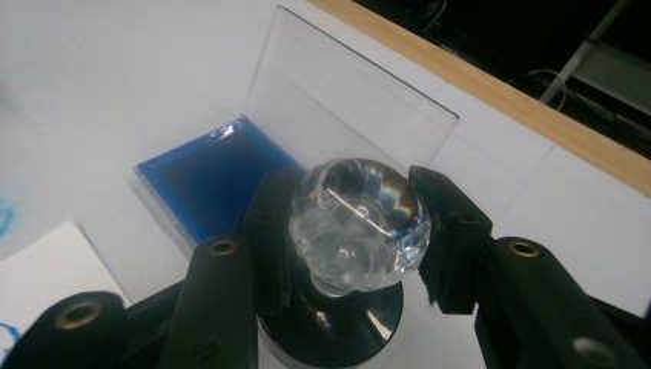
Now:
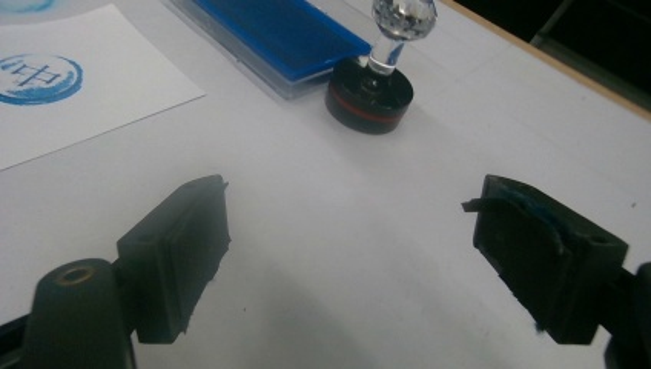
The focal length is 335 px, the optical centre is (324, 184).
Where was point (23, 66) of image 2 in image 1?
out of view
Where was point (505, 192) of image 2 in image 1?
on the gripper
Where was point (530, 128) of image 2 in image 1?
hidden
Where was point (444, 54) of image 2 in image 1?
[468, 188]
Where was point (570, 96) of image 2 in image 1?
[636, 225]
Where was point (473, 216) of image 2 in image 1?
out of view
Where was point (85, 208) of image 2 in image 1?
out of view
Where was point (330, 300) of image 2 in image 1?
out of view
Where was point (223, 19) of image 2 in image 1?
[191, 223]
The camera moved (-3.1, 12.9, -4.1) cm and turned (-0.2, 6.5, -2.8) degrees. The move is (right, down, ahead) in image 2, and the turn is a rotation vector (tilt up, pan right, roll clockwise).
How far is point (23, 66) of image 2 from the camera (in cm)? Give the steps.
Same point in image 1: out of view, so can't triangulate
Estimated depth: about 17.2 cm
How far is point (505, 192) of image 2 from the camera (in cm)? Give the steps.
Same point in image 1: it moves with the camera, so can't triangulate
Estimated depth: about 8.5 cm
